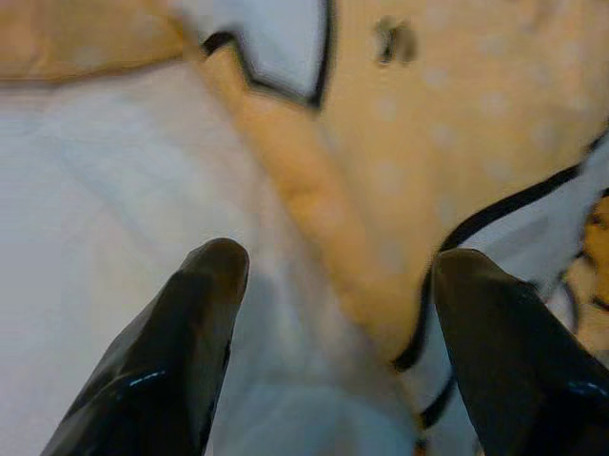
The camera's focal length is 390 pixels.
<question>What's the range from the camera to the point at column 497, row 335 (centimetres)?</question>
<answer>~6.9 cm</answer>
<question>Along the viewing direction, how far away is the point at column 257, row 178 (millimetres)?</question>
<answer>~150 mm</answer>
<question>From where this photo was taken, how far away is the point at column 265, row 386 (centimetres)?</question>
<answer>~13.3 cm</answer>
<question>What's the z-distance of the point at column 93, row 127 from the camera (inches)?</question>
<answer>~6.3 in</answer>
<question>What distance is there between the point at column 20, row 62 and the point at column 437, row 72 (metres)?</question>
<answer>~0.175 m</answer>
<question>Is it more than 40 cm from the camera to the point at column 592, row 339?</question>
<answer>no</answer>
